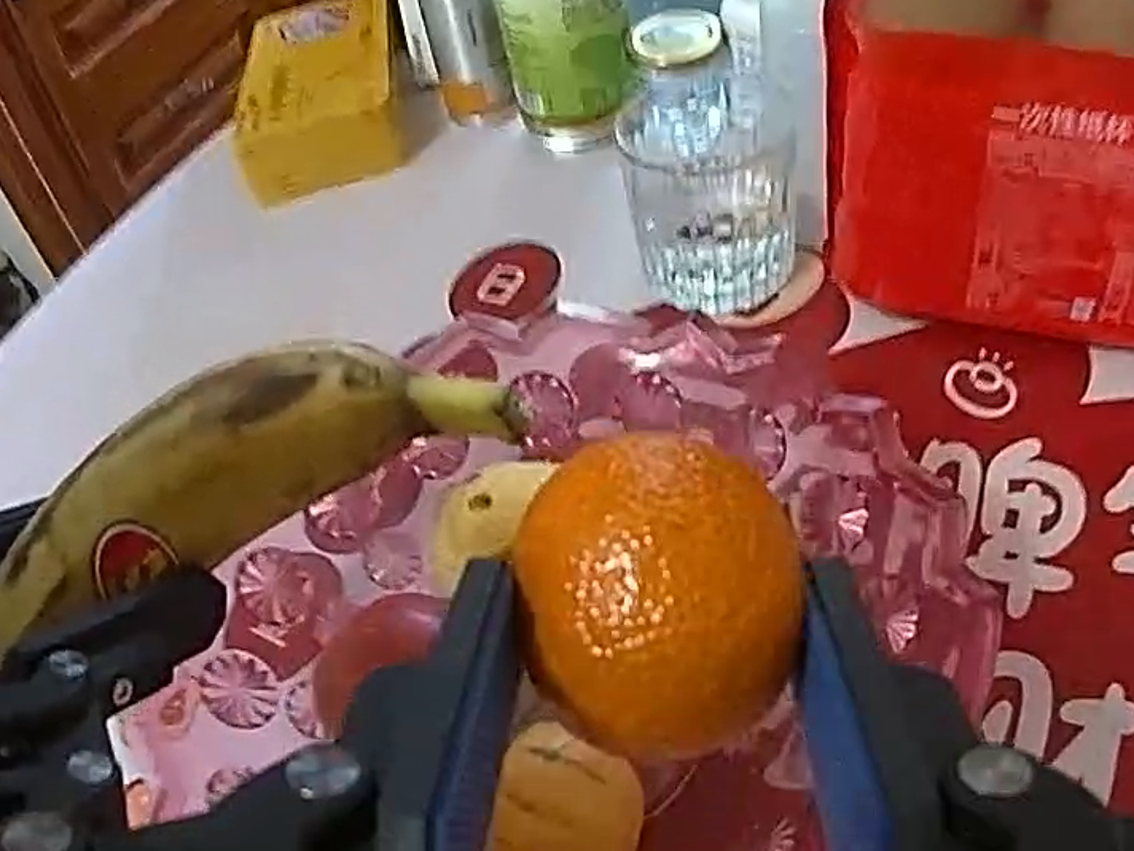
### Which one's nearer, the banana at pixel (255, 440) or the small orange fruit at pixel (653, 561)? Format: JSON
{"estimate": "small orange fruit"}

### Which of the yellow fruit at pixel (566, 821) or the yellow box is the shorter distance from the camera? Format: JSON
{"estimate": "yellow fruit"}

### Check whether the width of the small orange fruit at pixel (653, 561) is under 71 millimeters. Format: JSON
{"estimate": true}

